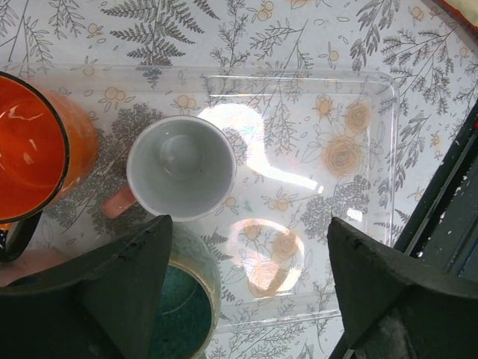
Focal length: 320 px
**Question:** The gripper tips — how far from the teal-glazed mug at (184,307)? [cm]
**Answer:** 18.2 centimetres.

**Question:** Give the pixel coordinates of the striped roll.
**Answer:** I can't answer that: there isn't a striped roll in the photo.

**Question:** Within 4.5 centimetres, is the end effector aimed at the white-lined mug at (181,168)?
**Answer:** No.

